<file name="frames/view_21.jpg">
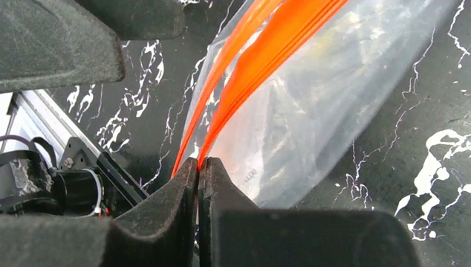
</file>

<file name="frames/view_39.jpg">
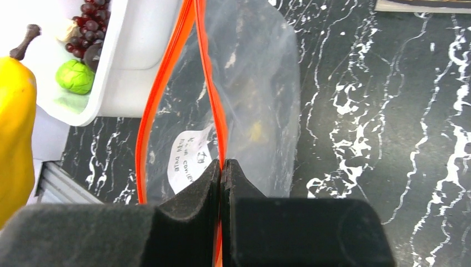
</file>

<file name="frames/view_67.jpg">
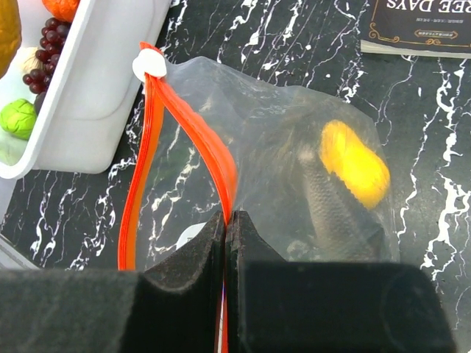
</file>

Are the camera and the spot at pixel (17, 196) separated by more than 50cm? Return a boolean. True
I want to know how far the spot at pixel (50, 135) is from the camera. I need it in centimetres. 39.7cm.
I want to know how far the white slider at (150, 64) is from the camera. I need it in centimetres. 16.6cm.
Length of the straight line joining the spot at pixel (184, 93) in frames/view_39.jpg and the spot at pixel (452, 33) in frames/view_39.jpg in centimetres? 37.8cm.
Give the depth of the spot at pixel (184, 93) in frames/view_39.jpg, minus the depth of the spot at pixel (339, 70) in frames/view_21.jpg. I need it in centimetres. 15.5cm.
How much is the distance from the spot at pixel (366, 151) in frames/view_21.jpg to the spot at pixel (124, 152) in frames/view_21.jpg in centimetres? 29.5cm.
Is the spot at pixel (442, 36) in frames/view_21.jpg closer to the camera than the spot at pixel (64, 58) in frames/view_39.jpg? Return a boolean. True
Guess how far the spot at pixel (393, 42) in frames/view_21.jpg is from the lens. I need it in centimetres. 25.5cm.
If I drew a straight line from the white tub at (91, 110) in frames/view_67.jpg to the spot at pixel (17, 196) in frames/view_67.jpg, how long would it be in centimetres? 32.4cm.
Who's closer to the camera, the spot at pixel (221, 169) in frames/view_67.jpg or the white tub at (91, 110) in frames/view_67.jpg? The spot at pixel (221, 169) in frames/view_67.jpg.
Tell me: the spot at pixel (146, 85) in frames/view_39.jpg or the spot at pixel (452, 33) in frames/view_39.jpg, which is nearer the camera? The spot at pixel (452, 33) in frames/view_39.jpg.
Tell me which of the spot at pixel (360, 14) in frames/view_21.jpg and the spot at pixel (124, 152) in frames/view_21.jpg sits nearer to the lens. The spot at pixel (360, 14) in frames/view_21.jpg.
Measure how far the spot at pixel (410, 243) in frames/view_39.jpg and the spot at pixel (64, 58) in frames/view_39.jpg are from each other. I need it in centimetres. 69.1cm.
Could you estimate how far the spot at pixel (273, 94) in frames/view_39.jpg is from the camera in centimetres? 33.0cm.
